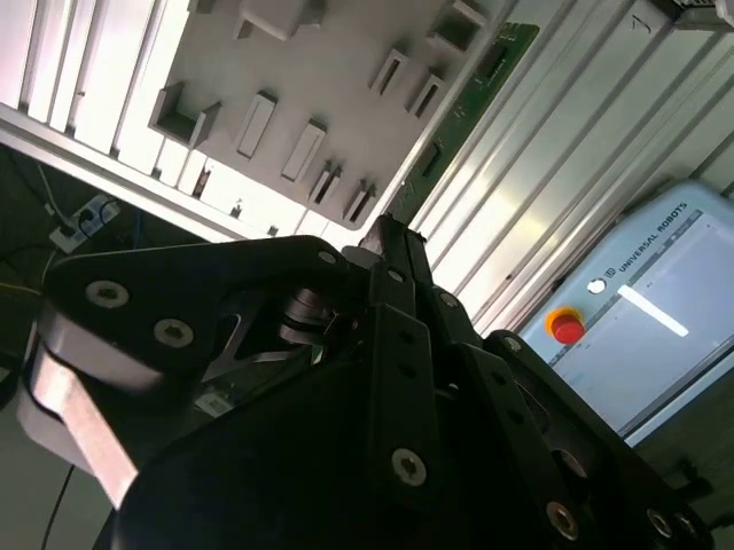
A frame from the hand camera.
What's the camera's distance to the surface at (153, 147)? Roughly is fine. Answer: ~0.41 metres.
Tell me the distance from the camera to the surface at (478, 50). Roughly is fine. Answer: ~0.37 metres.
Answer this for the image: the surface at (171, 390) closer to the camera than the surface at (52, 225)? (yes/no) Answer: Yes.
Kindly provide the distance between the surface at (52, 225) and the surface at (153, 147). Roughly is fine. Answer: ~1.19 metres.
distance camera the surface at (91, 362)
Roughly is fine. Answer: ~0.07 metres.
